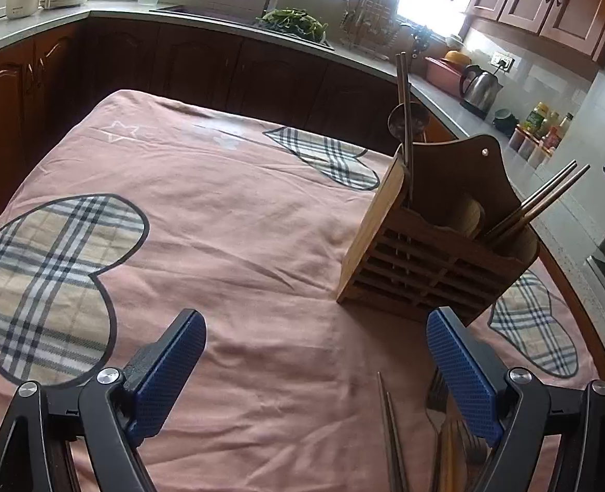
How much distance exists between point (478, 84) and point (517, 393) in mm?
1559

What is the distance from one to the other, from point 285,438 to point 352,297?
0.144m

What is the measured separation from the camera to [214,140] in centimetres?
42.5

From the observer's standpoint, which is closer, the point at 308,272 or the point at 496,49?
the point at 308,272

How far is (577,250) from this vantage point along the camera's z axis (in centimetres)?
49.7

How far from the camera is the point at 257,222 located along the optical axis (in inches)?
13.18

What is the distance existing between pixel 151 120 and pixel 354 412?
0.452m

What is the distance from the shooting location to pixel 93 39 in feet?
3.004

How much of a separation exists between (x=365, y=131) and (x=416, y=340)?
1.206 metres

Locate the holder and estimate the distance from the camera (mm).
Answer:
(437, 241), 233 mm

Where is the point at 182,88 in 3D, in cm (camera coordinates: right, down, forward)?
(-50.3, -64.2, 114.5)

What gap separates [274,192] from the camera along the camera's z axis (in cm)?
38.0

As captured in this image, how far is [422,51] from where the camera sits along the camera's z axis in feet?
4.480

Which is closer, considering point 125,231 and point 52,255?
point 52,255

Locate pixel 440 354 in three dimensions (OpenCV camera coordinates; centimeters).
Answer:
(4.9, 4.0, 10.3)

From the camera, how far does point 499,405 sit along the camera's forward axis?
0.064 meters

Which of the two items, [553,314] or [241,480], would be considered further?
[553,314]

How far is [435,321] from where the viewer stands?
0.358ft
